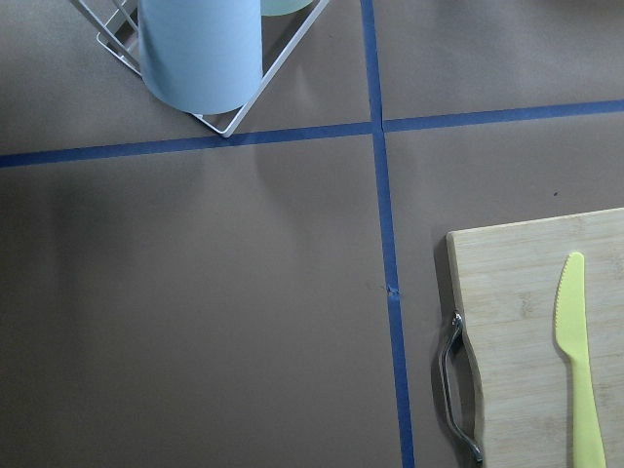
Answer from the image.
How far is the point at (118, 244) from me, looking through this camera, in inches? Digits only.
14.3
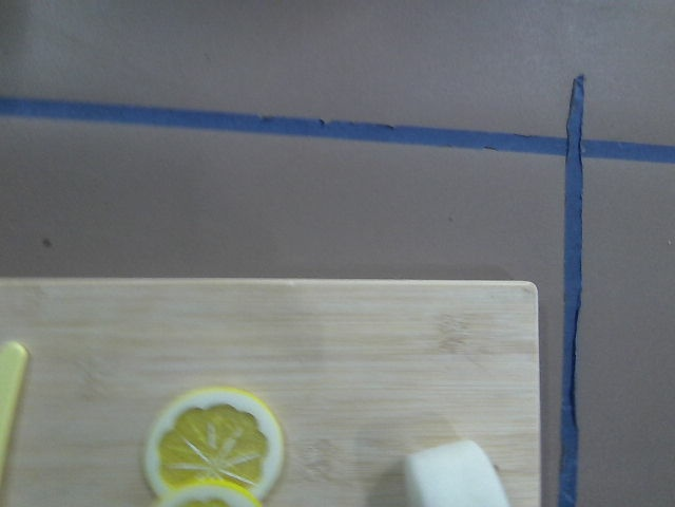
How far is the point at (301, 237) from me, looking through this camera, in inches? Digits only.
9.6
